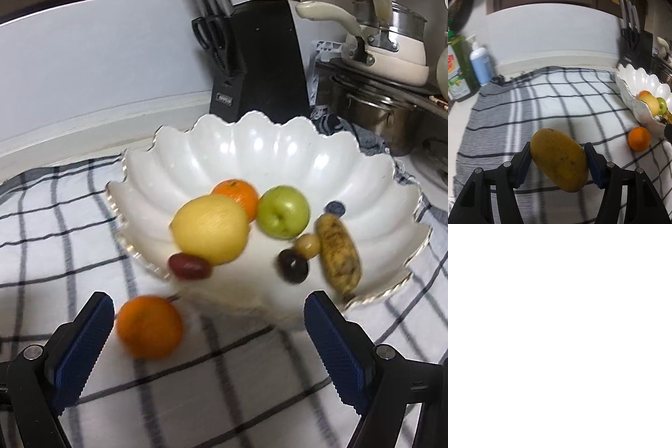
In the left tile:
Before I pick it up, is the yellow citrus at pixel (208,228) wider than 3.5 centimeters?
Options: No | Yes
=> Yes
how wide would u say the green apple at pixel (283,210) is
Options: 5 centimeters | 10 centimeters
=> 5 centimeters
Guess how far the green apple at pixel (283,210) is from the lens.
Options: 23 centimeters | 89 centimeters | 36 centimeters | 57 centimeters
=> 23 centimeters
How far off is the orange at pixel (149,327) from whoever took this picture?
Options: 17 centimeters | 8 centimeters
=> 17 centimeters
